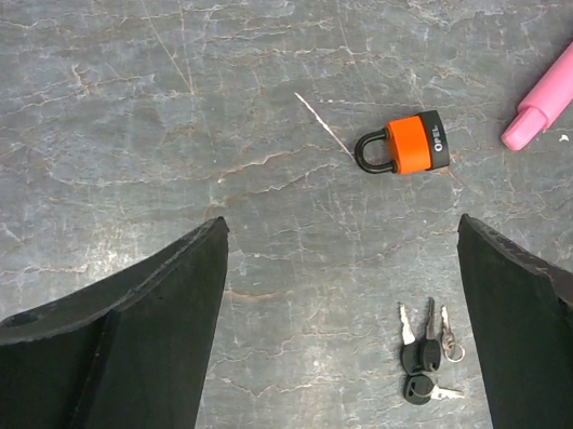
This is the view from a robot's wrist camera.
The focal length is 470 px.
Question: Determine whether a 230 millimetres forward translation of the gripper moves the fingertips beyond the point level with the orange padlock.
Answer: Yes

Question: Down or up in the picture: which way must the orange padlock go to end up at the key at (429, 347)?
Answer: down

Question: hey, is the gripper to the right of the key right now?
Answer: No

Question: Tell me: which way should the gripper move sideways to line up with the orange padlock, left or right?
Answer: right

